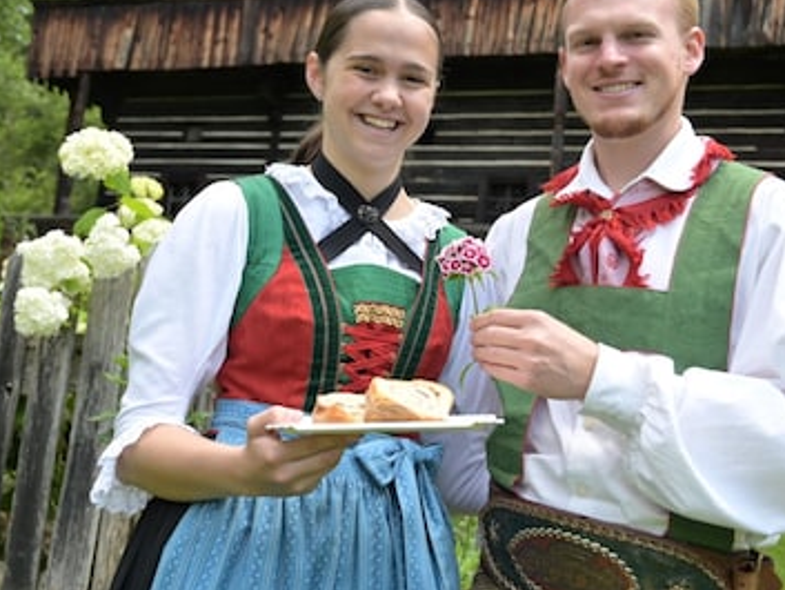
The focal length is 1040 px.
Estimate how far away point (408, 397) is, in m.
1.42
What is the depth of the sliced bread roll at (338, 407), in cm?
139.5
